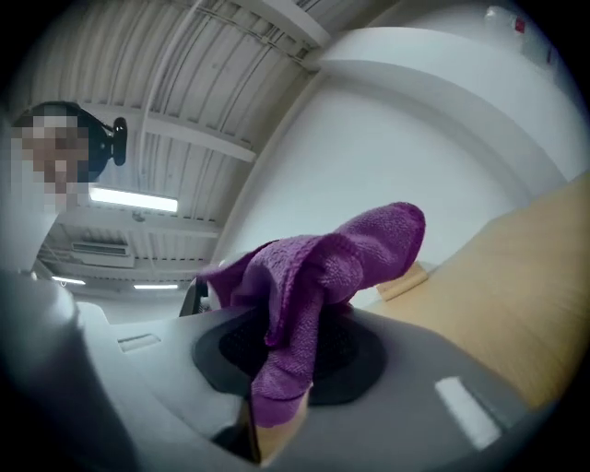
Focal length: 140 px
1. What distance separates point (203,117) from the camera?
About 112.4 cm from the camera.
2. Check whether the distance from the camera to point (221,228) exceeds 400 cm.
no
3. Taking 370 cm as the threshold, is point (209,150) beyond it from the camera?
no
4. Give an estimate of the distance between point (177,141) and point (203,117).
My estimate is 41.9 cm.
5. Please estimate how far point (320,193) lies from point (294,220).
33.0 cm or so.
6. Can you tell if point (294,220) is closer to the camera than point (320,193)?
no
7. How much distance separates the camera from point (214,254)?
Estimated at 256.6 cm.
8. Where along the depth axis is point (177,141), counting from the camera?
The camera is 118.0 cm from point (177,141).
